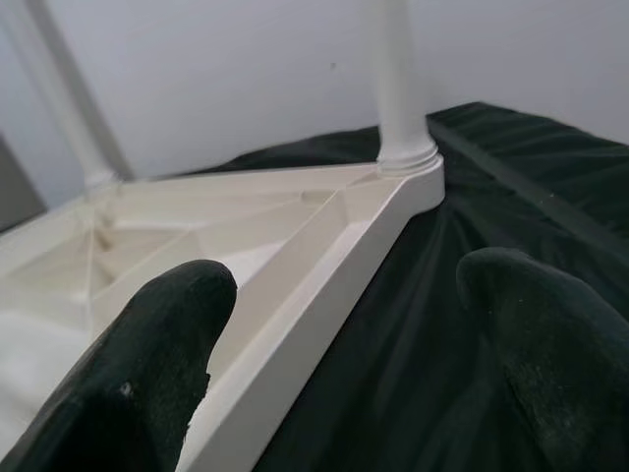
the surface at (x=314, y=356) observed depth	17.0 centimetres
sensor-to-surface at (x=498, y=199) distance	26.8 centimetres
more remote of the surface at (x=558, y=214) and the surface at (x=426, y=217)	The surface at (x=426, y=217)
